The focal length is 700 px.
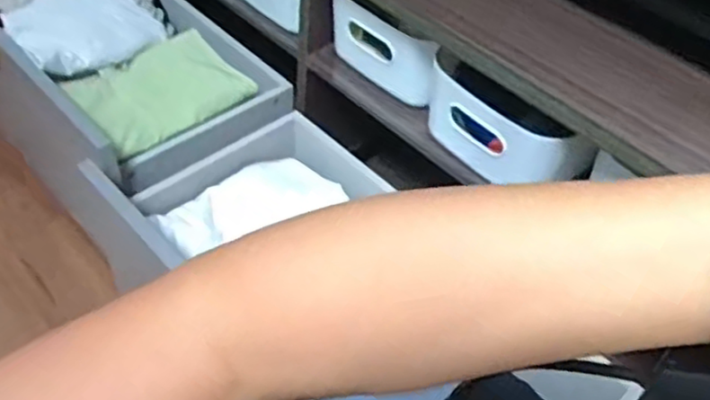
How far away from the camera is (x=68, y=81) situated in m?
1.01

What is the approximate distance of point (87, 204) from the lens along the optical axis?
4.119 ft

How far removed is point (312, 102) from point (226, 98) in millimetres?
136

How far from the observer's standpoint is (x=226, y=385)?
223 mm

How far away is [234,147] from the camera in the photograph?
1007mm

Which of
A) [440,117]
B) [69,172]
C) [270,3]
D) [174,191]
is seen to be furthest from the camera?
[69,172]

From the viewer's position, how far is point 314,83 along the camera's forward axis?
108.8 centimetres

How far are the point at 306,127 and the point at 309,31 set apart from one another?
0.488 feet

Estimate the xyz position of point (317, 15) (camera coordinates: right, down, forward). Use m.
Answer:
(-0.052, -0.258, 0.978)

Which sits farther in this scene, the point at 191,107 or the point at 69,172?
the point at 69,172

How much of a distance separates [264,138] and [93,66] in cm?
28.2

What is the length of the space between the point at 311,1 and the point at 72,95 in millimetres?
361

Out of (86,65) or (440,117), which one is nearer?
(440,117)

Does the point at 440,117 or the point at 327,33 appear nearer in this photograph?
the point at 440,117

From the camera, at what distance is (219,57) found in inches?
42.97

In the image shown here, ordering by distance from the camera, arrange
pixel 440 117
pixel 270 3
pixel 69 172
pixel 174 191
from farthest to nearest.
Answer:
pixel 69 172 → pixel 270 3 → pixel 174 191 → pixel 440 117

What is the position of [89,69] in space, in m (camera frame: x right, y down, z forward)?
(-0.398, -0.195, 1.047)

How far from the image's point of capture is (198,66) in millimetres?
1044

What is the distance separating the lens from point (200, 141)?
3.357 ft

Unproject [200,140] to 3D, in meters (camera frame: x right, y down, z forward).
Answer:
(-0.226, -0.087, 1.023)

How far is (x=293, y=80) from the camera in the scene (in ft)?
3.56

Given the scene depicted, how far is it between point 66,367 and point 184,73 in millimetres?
874

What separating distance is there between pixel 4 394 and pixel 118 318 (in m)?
0.04
